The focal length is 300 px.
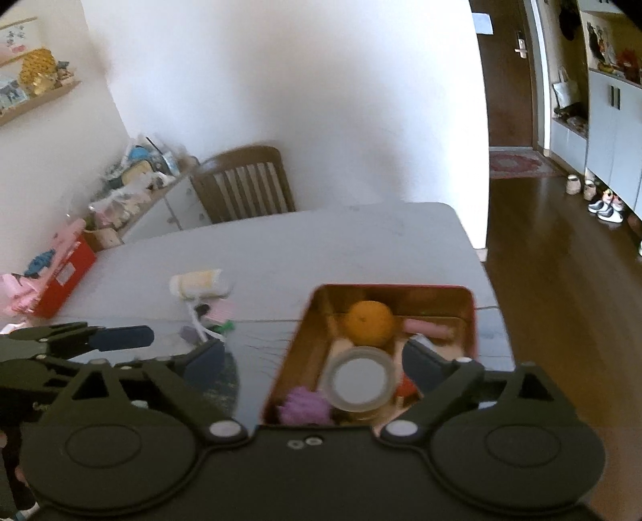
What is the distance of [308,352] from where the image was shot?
12.67 inches

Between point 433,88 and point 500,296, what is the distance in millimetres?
949

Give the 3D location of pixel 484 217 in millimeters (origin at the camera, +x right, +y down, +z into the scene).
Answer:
(789, -262, 1212)

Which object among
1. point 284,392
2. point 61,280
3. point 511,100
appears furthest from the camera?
point 511,100

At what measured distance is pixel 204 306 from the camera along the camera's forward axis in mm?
464

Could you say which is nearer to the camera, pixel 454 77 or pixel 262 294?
pixel 262 294

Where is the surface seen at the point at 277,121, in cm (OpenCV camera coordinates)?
(-15.0, -61.7, 109.1)

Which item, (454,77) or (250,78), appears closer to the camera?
(454,77)

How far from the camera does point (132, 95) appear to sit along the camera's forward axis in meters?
1.036

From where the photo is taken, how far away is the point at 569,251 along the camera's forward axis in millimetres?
1234

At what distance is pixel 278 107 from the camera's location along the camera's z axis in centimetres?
104.6

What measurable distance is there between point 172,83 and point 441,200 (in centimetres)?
129.8

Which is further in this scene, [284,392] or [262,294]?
[262,294]

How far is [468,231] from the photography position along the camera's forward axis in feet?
4.186

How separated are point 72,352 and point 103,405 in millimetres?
178

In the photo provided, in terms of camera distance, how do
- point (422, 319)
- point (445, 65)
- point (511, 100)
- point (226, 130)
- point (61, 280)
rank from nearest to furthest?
point (422, 319), point (61, 280), point (445, 65), point (226, 130), point (511, 100)

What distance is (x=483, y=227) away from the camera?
124.7cm

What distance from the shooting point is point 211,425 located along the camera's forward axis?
53 mm

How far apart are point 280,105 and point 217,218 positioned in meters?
0.603

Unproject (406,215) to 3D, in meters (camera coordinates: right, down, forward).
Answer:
(0.166, -0.107, 0.518)

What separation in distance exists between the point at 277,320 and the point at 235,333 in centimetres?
6.3

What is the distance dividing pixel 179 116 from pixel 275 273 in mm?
1084

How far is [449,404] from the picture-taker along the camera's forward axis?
0.214 feet
